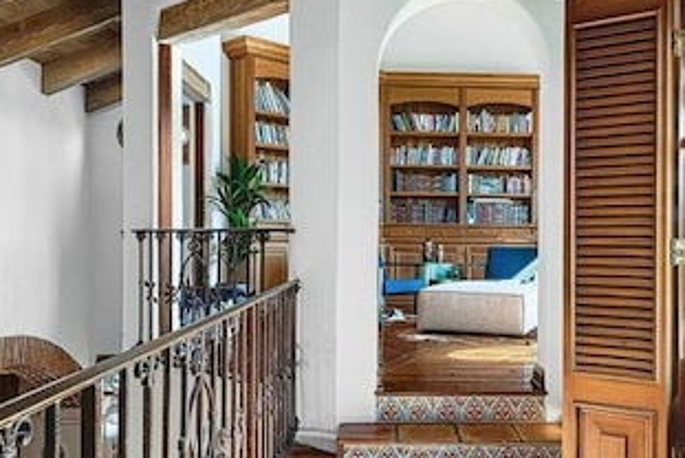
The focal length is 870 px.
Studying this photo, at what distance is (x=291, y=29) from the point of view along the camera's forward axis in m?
4.70

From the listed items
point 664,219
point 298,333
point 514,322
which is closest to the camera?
point 664,219

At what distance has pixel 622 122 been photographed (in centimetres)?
299

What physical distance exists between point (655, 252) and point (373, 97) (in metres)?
1.97

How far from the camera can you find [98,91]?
948 centimetres

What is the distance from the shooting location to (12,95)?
7.59 meters

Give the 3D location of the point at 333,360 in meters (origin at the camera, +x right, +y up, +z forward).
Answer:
(-0.05, -0.67, 4.39)

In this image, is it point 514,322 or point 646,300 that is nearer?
point 646,300

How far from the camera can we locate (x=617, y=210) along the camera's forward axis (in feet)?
9.86

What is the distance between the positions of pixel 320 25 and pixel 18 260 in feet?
14.7

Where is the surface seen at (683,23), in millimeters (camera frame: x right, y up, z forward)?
(1080, 653, 2893)

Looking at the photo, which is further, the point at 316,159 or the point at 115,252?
the point at 115,252

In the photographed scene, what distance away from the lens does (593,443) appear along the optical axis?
10.0 feet

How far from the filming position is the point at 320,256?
14.7 feet

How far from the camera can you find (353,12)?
14.7 feet

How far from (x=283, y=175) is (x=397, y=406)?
14.4 feet

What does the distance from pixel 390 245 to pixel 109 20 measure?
3.59m

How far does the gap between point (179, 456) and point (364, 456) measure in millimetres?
1924

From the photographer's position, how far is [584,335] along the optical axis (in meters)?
3.10

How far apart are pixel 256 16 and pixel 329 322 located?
192 centimetres

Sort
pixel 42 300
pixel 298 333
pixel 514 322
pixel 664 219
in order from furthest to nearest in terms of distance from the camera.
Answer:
pixel 42 300 > pixel 514 322 > pixel 298 333 > pixel 664 219

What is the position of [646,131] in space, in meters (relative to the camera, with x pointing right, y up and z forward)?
(0.98, 0.32, 2.93)

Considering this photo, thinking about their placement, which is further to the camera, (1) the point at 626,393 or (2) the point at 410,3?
(2) the point at 410,3
